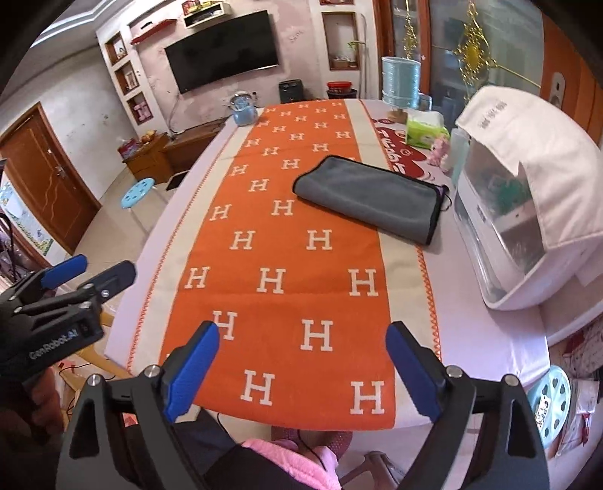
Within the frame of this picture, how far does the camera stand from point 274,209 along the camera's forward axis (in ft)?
1.57

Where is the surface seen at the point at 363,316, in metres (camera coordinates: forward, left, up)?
(0.320, -0.088, -0.084)

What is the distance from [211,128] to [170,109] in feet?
2.31

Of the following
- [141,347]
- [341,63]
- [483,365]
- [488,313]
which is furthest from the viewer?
[341,63]

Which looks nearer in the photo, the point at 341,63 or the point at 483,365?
the point at 483,365

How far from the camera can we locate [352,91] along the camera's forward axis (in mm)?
1522

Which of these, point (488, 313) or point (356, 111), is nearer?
point (488, 313)

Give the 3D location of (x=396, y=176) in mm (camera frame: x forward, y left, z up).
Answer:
(477, -217, 190)

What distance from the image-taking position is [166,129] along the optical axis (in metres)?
2.05

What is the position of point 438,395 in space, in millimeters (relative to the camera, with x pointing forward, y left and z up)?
(62, -49, -49)

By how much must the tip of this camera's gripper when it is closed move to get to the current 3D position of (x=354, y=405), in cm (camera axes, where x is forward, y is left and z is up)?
(11.9, -6.5, -15.2)

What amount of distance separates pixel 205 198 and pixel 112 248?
6.727 ft

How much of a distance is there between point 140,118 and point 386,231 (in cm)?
305.0

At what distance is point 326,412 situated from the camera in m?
0.25

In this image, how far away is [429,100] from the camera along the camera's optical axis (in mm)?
595

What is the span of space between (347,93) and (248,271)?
1.82 metres

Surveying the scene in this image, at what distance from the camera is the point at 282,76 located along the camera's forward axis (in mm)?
1708

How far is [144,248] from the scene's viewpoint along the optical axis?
0.48 m

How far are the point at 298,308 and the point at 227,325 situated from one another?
4.63 inches

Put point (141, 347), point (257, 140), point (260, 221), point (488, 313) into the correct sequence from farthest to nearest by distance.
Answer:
point (257, 140), point (260, 221), point (141, 347), point (488, 313)

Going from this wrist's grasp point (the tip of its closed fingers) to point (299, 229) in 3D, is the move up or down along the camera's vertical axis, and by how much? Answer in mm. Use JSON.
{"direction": "up", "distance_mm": 93}

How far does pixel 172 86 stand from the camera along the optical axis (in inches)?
65.47

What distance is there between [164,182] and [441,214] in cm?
270.6

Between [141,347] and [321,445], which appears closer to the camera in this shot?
[141,347]

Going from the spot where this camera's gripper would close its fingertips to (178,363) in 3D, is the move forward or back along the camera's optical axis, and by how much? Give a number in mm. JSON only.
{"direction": "back", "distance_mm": 52}

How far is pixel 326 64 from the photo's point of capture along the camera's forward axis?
4.984ft

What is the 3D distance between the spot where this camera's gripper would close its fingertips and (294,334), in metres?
0.20
